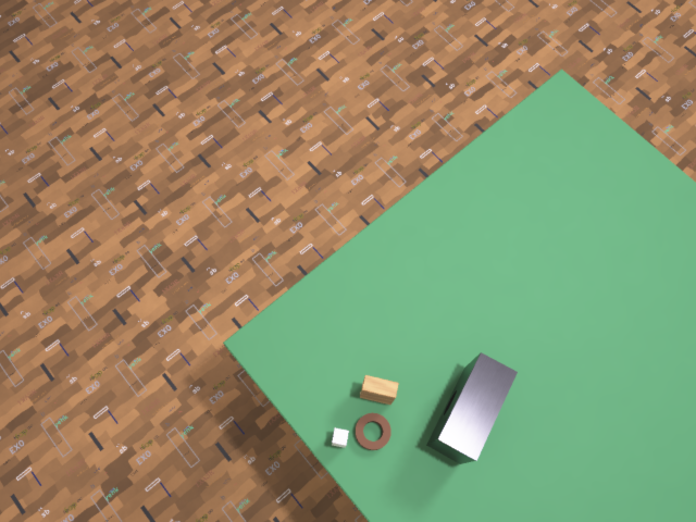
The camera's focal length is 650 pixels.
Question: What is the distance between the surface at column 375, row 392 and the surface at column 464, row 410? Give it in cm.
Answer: approx. 13.7 cm

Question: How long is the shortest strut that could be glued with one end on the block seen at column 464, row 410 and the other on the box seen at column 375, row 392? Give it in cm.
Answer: approx. 8.0 cm

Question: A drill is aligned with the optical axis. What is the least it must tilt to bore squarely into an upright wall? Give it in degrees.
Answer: approx. 70 degrees

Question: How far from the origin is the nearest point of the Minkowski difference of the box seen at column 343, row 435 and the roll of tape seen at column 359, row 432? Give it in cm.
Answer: approx. 1.2 cm

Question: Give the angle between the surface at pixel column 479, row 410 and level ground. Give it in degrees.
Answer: approx. 0 degrees

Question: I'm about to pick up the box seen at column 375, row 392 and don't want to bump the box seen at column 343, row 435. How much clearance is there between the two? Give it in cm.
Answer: approx. 6.2 cm

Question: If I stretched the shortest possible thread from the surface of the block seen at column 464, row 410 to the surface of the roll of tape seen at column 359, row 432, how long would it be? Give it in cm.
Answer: approx. 6.1 cm

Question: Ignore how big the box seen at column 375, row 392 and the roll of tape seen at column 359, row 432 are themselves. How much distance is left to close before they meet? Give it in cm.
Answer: approx. 2.1 cm

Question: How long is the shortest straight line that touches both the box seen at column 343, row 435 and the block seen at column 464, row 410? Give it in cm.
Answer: approx. 12.9 cm

